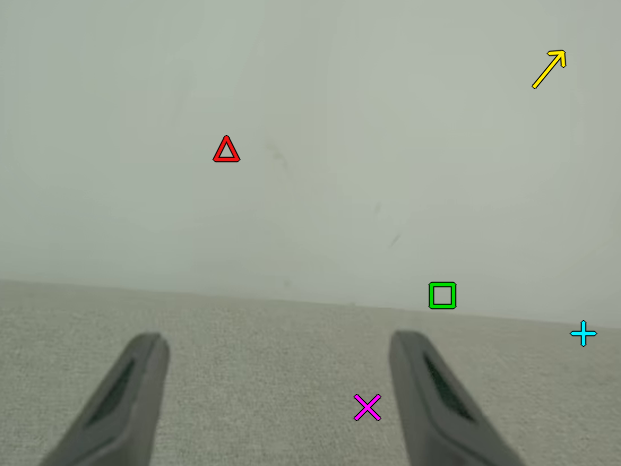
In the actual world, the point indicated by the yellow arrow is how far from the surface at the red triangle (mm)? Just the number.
382
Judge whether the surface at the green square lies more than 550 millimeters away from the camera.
Yes
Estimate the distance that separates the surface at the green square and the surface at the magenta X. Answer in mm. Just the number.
437
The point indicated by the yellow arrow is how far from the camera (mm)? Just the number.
641
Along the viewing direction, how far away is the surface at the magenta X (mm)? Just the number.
313
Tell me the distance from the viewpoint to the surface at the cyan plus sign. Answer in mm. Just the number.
504
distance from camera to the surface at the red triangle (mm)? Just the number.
588
